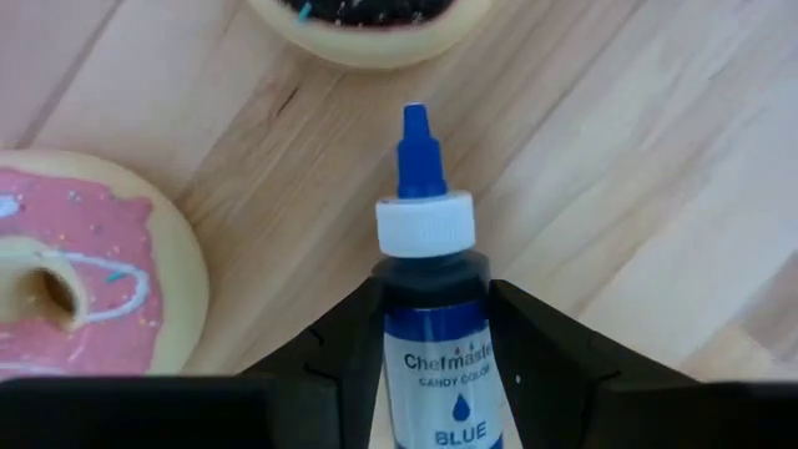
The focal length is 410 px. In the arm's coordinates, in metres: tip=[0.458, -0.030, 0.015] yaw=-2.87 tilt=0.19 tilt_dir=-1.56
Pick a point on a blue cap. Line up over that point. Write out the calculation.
Blue cap: pixel (422, 182)
Where the gripper would land: (438, 295)
Error right in the picture ≈ -0.004 m
Error up in the picture ≈ 0.030 m
Picture right, in the arm's axes = (cos(yaw), sin(yaw)) = (cos(-2.87), sin(-2.87)) = (-0.963, -0.268)
Picture up, in the arm's axes = (-sin(yaw), cos(yaw)) = (0.268, -0.963)
Move = error right · picture right + error up · picture up = -0.004 · (-0.963, -0.268) + 0.030 · (0.268, -0.963) = (0.012, -0.028) m
Goal = tip + move = (0.458, -0.030) + (0.012, -0.028) = (0.470, -0.058) m
Distance to move = √(0.012² + (-0.028)²) = 0.030 m
Lined up before moving (within 0.02 m)? 0.030 ≥ 0.02, so no
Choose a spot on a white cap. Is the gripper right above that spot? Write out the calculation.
White cap: pixel (425, 225)
Where the gripper would land: (438, 295)
Error right in the picture ≈ -0.004 m
Error up in the picture ≈ 0.021 m
Picture right, in the arm's axes = (cos(yaw), sin(yaw)) = (cos(-2.87), sin(-2.87)) = (-0.963, -0.268)
Picture up, in the arm's axes = (-sin(yaw), cos(yaw)) = (0.268, -0.963)
Move = error right · picture right + error up · picture up = -0.004 · (-0.963, -0.268) + 0.021 · (0.268, -0.963) = (0.009, -0.019) m
Goal = tip + move = (0.458, -0.030) + (0.009, -0.019) = (0.467, -0.049) m
Distance to move = √(0.009² + (-0.019)²) = 0.021 m
Lined up (within 0.02 m)? 0.021 ≥ 0.02, so no
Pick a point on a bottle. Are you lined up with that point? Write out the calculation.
Bottle: pixel (444, 384)
Where the gripper would land: (438, 295)
Error right in the picture ≈ 0.000 m
Error up in the picture ≈ -0.018 m
Picture right, in the arm's axes = (cos(yaw), sin(yaw)) = (cos(-2.87), sin(-2.87)) = (-0.963, -0.268)
Picture up, in the arm's axes = (-sin(yaw), cos(yaw)) = (0.268, -0.963)
Move = error right · picture right + error up · picture up = 0.000 · (-0.963, -0.268) + (-0.018) · (0.268, -0.963) = (-0.005, 0.017) m
Goal = tip + move = (0.458, -0.030) + (-0.005, 0.017) = (0.453, -0.013) m
Distance to move = √((-0.005)² + 0.017²) = 0.018 m
Lined up (within 0.02 m)? 0.018 < 0.02, so yes
